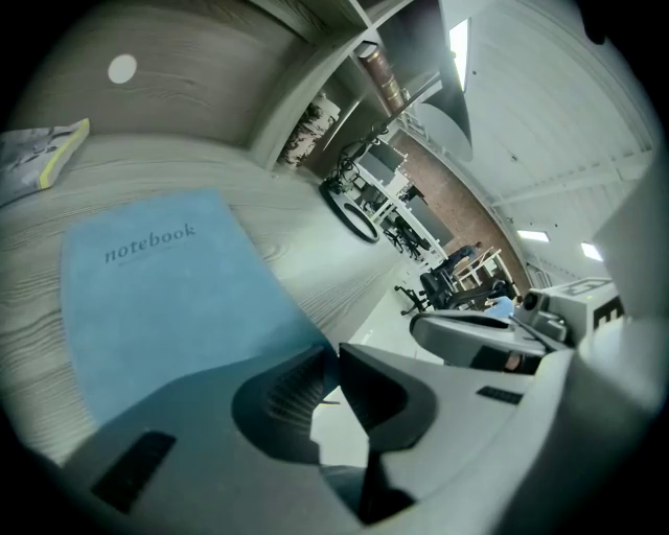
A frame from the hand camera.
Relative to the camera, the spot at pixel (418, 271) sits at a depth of 325 centimetres.
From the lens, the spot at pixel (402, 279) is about 243 centimetres away.
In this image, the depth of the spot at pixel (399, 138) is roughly 368 centimetres.
